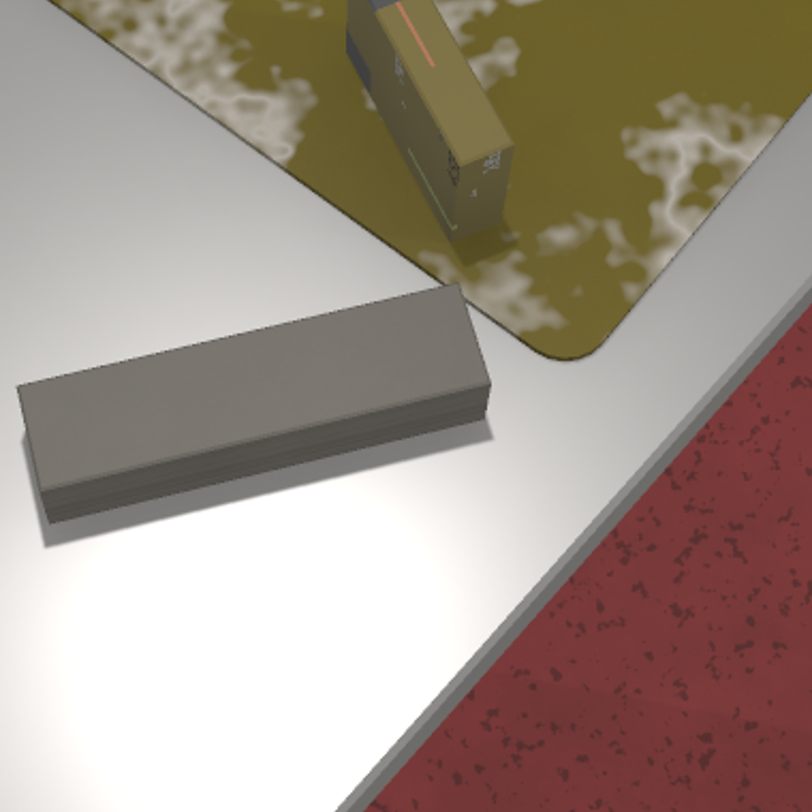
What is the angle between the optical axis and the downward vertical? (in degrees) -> 23°
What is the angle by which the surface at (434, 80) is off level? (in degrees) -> 0°
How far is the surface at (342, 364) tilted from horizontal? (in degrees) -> 0°
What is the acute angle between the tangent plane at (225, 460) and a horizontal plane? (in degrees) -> 90°
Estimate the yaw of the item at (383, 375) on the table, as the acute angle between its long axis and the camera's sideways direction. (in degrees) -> 16°
